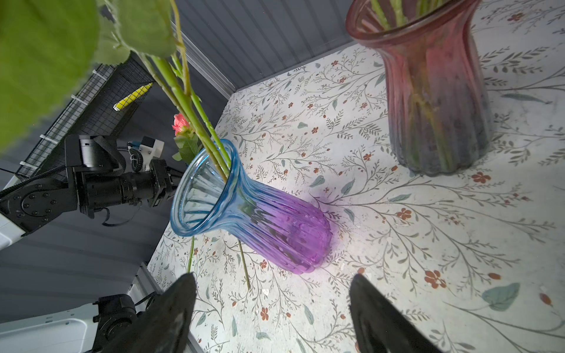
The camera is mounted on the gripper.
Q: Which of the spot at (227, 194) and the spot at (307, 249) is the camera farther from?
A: The spot at (307, 249).
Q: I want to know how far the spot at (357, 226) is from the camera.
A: 30.1 centimetres.
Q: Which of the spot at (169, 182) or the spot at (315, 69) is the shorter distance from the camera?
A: The spot at (169, 182).
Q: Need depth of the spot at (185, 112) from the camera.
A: 12.1 centimetres.
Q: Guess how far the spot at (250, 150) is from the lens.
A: 58.2 centimetres.
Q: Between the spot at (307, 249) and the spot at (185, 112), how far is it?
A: 22.3 centimetres.
